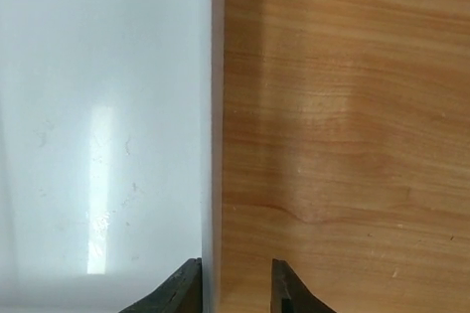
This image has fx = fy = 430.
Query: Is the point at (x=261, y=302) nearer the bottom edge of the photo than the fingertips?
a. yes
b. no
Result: a
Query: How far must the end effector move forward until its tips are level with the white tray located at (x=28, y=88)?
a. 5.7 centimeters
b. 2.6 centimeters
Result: a
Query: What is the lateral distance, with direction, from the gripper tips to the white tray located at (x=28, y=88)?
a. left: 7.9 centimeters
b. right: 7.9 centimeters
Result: a
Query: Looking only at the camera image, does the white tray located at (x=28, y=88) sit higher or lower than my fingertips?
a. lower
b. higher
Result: b
